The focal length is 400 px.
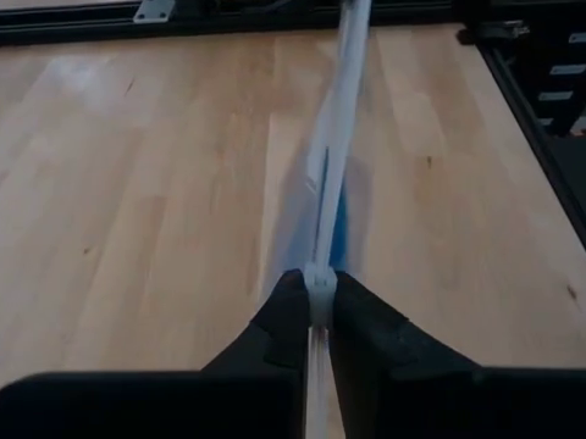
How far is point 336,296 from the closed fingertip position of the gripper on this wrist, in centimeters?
2.0

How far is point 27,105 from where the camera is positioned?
431mm

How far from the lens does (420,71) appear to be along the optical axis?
1.462ft

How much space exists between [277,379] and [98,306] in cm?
28.8

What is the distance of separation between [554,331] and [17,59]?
636mm

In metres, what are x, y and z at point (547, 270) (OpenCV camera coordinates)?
(0.185, 0.037, 0.292)

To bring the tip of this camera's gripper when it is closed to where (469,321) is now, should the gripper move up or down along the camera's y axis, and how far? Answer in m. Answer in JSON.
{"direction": "down", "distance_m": 0.049}

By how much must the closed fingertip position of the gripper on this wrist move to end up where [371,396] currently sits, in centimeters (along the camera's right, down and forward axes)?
(0.7, 1.0, -4.4)

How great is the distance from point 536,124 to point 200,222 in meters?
0.330

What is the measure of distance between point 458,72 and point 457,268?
25.6 cm

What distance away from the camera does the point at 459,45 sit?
1.566ft

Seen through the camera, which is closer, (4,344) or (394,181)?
(4,344)

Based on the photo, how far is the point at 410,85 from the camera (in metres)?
0.431

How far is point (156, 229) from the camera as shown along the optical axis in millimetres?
322

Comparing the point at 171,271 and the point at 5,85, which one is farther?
the point at 5,85

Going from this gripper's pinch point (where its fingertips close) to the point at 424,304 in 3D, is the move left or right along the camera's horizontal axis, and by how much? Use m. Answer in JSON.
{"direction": "right", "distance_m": 0.085}

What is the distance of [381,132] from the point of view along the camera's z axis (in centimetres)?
38.7

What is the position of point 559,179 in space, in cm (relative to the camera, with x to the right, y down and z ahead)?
(22.7, -3.4, 34.3)

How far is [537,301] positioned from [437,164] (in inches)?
5.52

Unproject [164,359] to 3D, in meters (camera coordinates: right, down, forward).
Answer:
(-0.086, 0.093, 0.258)

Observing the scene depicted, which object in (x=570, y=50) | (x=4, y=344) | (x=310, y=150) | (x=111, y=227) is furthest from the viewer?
(x=570, y=50)

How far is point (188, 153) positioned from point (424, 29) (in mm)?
340

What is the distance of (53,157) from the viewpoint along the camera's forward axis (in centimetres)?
37.8

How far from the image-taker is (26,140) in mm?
395

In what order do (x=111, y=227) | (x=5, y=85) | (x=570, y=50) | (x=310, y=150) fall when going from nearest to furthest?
(x=111, y=227) → (x=310, y=150) → (x=5, y=85) → (x=570, y=50)

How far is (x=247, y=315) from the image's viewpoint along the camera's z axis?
27.6 centimetres
